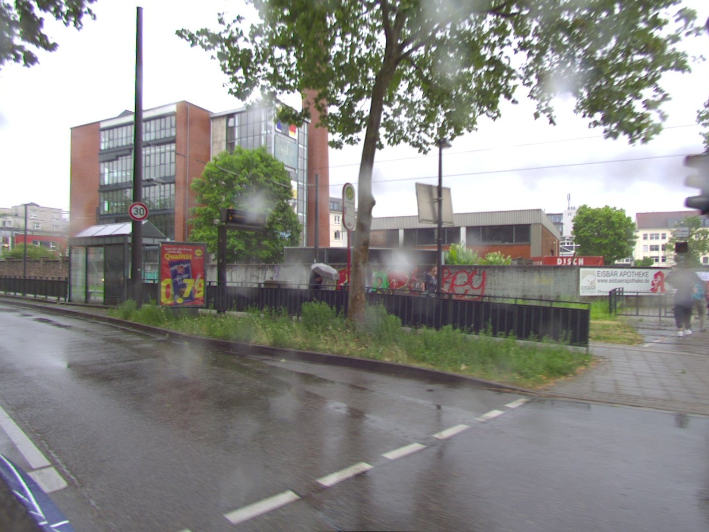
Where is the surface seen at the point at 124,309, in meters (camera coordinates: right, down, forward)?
(-6.84, 1.25, 13.53)

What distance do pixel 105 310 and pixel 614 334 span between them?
1673cm

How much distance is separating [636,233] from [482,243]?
30432 millimetres

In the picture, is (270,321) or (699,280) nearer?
(270,321)

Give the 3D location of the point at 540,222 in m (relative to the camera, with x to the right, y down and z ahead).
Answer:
(10.39, -2.34, 24.18)

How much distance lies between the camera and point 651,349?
29.6 ft

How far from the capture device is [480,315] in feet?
31.0

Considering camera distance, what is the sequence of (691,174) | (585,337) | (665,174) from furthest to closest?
(665,174)
(585,337)
(691,174)

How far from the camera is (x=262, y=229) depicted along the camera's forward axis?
1496 centimetres

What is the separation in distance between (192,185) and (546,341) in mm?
36817

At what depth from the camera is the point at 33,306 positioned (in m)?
19.4

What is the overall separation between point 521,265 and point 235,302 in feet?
45.3

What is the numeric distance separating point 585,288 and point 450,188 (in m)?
12.7

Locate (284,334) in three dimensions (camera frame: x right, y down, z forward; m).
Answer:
(-1.35, 1.29, 8.61)

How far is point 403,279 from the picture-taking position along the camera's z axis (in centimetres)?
2135

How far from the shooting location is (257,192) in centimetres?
4010

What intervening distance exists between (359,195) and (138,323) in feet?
25.1

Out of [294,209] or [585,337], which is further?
[294,209]

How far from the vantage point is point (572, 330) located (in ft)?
28.1

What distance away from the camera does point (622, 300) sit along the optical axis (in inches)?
736

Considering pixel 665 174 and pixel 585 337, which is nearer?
pixel 585 337

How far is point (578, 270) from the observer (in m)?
19.6

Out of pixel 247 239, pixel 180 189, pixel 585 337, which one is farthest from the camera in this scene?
pixel 180 189
